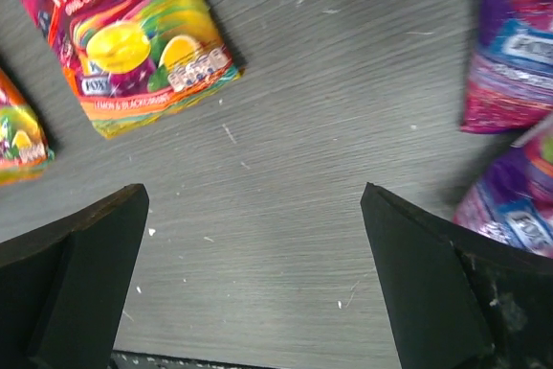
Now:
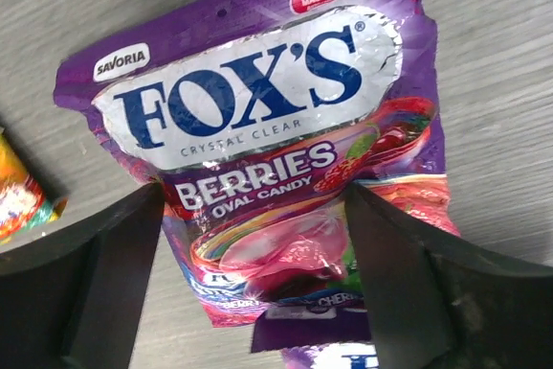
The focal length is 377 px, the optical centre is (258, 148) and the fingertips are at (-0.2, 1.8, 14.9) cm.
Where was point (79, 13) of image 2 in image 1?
out of view
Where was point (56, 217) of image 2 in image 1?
[239, 77]
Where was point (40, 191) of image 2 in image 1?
[230, 56]
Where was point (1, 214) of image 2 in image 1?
[203, 70]
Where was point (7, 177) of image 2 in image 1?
[210, 42]
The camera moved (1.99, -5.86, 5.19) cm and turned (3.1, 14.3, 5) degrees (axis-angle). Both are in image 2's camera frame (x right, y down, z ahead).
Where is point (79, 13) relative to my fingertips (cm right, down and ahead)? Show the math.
Match in image 1: out of view, so can't triangulate
Depth ≈ 13.9 cm
Right of the camera = (x - centre x) × depth / focal length = (79 - 258) × 13.9 / 377 = -6.6 cm
Down from the camera = (y - centre y) × depth / focal length = (13 - 148) × 13.9 / 377 = -5.0 cm
Offset = (right, down, depth) - fingertips = (-6.6, -5.0, 13.9) - (-0.2, 1.8, 14.9) = (-6.4, -6.8, -1.0) cm
If I closed now, would that point be between the fingertips? no
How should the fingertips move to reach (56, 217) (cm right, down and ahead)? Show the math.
Match in image 1: (239, 77)
Lens distortion: small
Without the rotation = (239, 77) rotated by (-3.1, -14.3, -5) degrees = (137, 101)
Shift in y = 101 - 217 = -116 px
Pixels from centre = 101 - 148 = -47 px
Depth = (focal length × move down - pixels from centre × move ahead) / shift = (377 × (-5.86) - (-47) × 5.19) / (-116) = (-2209.22 - (-243.93)) / (-116) = -1965.29 / (-116) = 16.9 cm
Right of the camera = (x - centre x) × depth / focal length = (56 - 258) × 16.9 / 377 = -9.1 cm
Down from the camera = (y - centre y) × depth / focal length = (217 - 148) × 16.9 / 377 = 3.1 cm
Offset = (right, down, depth) - fingertips = (-9.1, 3.1, 16.9) - (-0.2, 1.8, 14.9) = (-8.9, 1.3, 2.0) cm
If I closed now, would that point be between the fingertips? no
